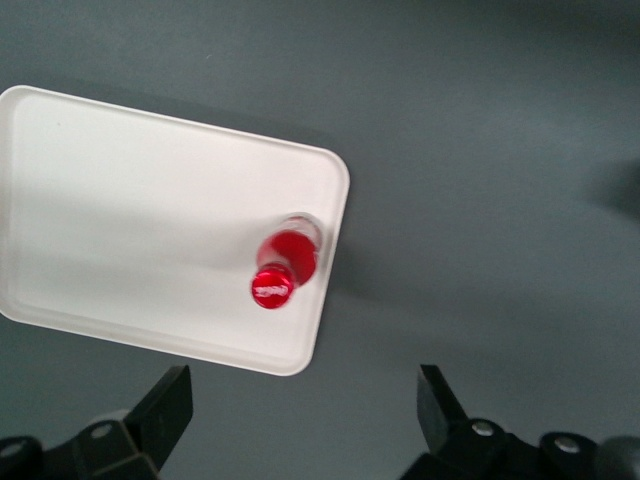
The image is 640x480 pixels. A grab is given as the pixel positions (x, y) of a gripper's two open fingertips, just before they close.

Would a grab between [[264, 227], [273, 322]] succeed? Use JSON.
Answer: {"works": true}

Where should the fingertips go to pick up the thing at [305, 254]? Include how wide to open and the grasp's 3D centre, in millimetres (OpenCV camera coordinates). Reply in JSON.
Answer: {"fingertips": [[278, 225], [290, 322]], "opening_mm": 73, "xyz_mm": [-29, 25, 277]}

